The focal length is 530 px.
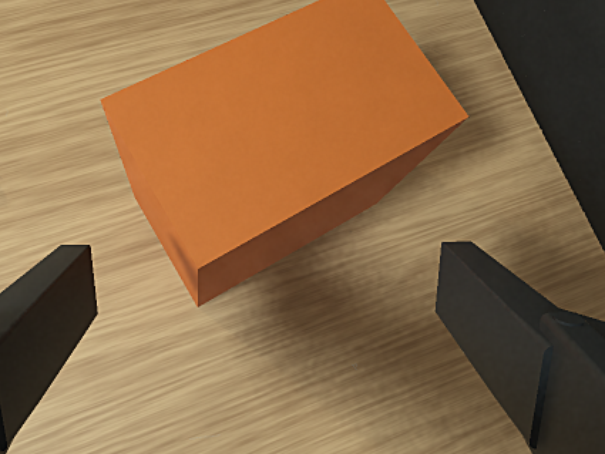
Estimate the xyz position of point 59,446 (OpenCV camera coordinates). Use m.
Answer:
(-0.102, 0.091, 0.215)

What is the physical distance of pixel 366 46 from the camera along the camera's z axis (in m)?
0.18

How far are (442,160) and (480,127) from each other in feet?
0.10

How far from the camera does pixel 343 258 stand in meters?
0.26

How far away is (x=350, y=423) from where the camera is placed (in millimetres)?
241

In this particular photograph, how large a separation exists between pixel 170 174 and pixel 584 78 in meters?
0.45

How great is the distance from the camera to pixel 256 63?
6.77 inches

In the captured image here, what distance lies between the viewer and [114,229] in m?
0.24

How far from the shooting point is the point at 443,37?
0.31 m

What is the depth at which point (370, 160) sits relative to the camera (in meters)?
0.17

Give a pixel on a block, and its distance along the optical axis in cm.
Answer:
[278,135], 16.7 cm

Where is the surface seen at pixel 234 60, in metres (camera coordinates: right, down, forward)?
(-0.022, -0.054, 0.171)

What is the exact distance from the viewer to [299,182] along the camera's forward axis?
16.4cm
